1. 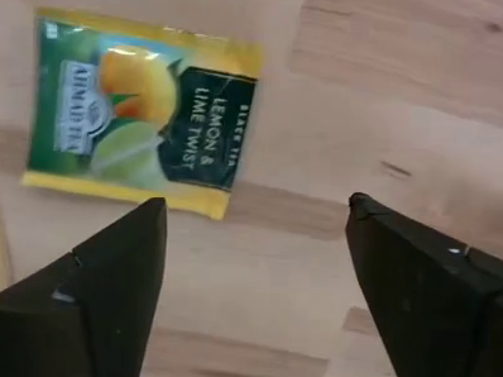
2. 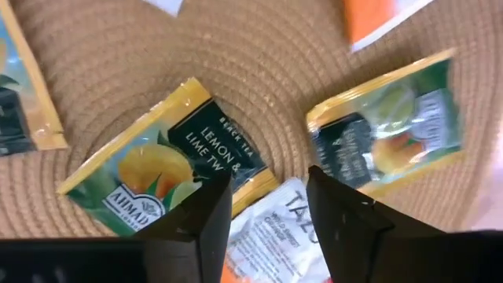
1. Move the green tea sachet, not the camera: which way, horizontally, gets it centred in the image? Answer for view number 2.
left
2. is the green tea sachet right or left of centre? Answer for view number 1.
left
